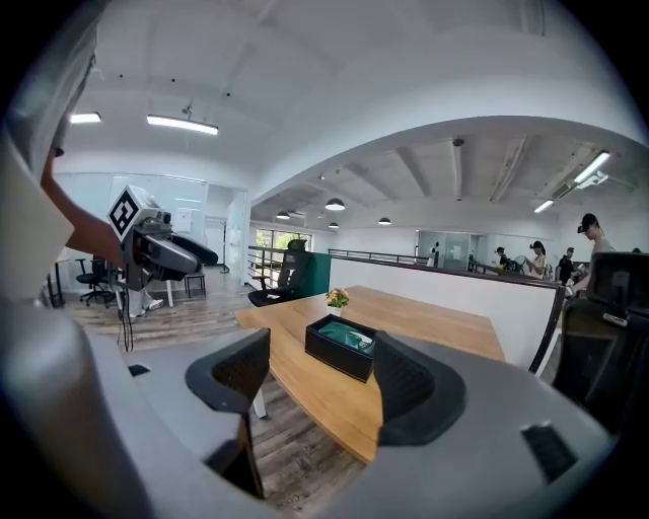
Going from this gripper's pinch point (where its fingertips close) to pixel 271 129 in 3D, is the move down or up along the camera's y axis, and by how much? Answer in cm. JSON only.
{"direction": "up", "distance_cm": 257.9}

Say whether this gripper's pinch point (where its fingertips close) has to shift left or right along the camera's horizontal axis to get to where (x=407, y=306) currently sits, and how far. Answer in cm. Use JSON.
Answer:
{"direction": "right", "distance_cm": 51.2}

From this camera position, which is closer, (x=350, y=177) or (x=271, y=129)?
(x=271, y=129)

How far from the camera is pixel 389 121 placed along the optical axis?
1129mm

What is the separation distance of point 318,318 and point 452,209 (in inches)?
247.48

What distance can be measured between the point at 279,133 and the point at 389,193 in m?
4.326

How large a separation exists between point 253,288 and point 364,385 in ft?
11.945

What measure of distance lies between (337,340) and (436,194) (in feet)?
21.511

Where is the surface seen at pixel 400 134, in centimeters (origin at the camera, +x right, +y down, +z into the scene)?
(67.3, -111.8, 110.3)

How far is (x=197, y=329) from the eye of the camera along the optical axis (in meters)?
1.447

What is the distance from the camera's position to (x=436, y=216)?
192.67 inches

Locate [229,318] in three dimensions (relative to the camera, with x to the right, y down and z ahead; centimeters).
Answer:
(-138.3, 89.5, 189.6)

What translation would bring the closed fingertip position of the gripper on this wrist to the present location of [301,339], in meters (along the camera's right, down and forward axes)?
(-0.080, 0.240, 0.394)

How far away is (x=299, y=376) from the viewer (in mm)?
332

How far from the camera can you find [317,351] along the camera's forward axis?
40.0 centimetres

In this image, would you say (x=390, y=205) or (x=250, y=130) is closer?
(x=250, y=130)

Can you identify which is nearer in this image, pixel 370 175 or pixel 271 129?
pixel 271 129

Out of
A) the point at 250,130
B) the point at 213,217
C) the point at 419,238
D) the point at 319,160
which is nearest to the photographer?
the point at 319,160

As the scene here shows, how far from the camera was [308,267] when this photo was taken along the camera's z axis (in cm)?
188.7

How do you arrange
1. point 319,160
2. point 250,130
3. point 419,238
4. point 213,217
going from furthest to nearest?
point 419,238
point 213,217
point 250,130
point 319,160

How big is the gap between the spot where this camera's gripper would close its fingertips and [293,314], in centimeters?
63.3

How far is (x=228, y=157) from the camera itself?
9.441 ft

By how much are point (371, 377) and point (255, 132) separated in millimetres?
3949

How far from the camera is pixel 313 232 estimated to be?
6.361 metres

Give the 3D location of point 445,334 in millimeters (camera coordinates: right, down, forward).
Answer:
(526, 343, 533)

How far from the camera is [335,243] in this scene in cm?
657.8

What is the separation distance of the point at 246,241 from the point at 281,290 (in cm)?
246.1
